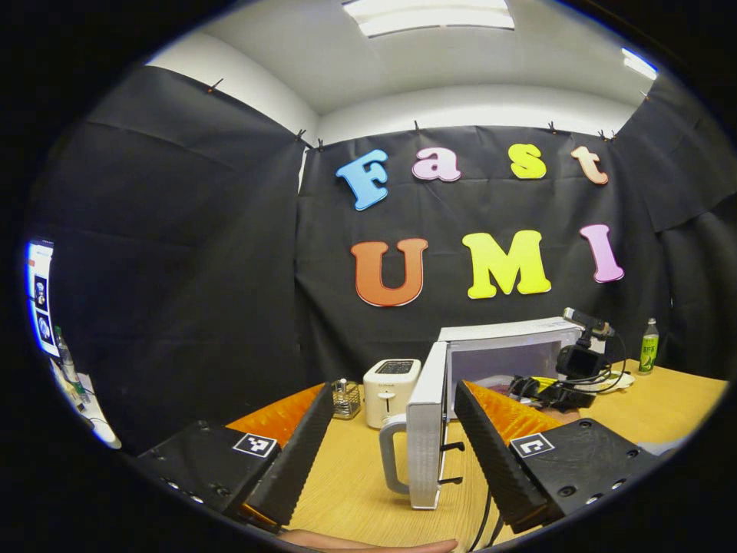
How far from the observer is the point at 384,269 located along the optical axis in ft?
3.069

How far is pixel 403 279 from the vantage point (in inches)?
35.77

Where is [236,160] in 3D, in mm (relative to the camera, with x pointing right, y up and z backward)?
(-527, 500, -753)

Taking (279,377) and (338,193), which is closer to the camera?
(279,377)

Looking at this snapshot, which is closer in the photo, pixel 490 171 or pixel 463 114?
pixel 490 171

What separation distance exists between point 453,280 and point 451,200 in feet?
1.271

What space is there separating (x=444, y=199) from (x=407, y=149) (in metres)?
0.368

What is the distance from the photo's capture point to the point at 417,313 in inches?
33.97

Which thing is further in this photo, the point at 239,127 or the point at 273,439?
the point at 239,127

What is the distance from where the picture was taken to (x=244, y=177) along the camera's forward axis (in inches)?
31.07

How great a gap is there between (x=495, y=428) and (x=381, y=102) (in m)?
2.283

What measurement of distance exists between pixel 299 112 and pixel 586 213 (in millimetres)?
2124

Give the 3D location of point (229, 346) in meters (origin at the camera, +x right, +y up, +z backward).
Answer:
(-0.461, -0.250, -0.683)

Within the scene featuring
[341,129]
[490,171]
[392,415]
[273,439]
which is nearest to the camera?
[273,439]

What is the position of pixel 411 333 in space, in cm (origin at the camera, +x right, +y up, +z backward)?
(15.3, -23.4, -85.0)

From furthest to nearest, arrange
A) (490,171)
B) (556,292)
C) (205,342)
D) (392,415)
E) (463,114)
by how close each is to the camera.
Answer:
1. (463,114)
2. (490,171)
3. (556,292)
4. (205,342)
5. (392,415)

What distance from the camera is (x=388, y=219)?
3.225 feet

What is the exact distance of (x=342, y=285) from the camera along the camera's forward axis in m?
0.947

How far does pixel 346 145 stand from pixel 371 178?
30.3 cm

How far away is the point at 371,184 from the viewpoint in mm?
1032

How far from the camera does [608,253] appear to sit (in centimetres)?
63.0

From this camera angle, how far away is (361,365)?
0.878 meters

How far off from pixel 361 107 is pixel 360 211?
143.2 cm
